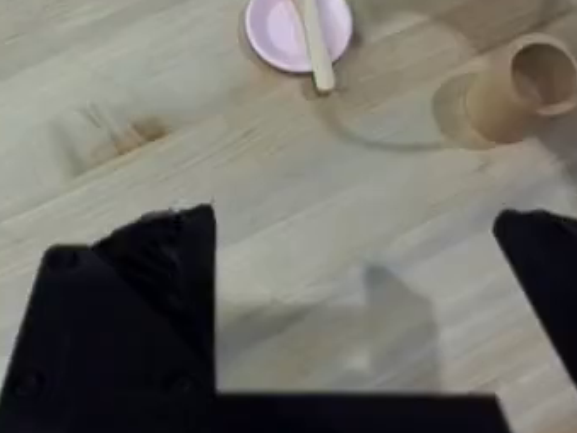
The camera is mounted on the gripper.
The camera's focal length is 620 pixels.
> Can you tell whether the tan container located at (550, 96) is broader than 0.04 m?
Yes
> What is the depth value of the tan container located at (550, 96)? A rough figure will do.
Approx. 0.43 m
